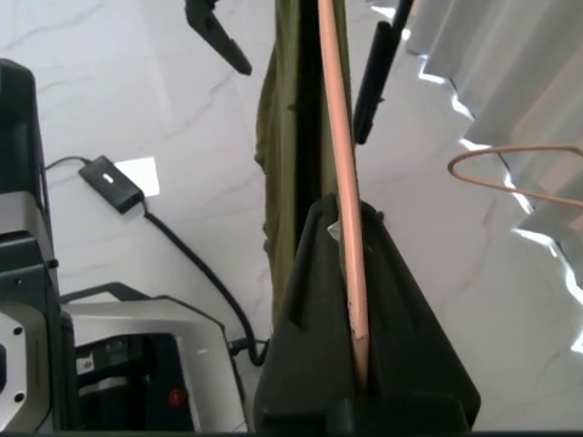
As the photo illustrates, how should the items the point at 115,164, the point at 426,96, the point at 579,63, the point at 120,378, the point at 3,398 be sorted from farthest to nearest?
the point at 426,96 > the point at 115,164 > the point at 579,63 > the point at 120,378 > the point at 3,398

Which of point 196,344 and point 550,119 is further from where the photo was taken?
point 550,119

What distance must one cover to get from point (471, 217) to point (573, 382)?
573 mm

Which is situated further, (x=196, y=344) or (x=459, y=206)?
(x=459, y=206)

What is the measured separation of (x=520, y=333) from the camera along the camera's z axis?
1150 millimetres

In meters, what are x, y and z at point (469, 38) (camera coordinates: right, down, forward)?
(0.695, -0.704, 1.495)

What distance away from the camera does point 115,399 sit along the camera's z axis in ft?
2.751

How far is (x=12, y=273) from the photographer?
41.3 cm

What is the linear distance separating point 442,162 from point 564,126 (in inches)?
15.96

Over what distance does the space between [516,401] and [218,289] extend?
2.944ft

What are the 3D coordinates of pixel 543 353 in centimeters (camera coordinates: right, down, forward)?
(74.6, 40.1, 112.1)

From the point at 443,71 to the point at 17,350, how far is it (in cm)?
172.6

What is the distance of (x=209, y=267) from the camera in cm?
119.3

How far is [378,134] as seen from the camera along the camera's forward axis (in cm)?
150.8

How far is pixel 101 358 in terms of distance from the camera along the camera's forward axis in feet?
2.852

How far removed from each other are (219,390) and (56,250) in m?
0.707

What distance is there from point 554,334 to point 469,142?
0.745m

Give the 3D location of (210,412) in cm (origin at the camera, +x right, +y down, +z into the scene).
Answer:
(-16.2, 39.2, 79.8)

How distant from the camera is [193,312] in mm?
900

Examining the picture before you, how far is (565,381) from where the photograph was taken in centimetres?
108.4

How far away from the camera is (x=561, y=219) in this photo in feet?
3.977

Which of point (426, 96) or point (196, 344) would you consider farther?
point (426, 96)

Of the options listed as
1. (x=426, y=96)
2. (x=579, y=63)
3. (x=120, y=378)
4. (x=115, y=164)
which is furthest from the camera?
(x=426, y=96)
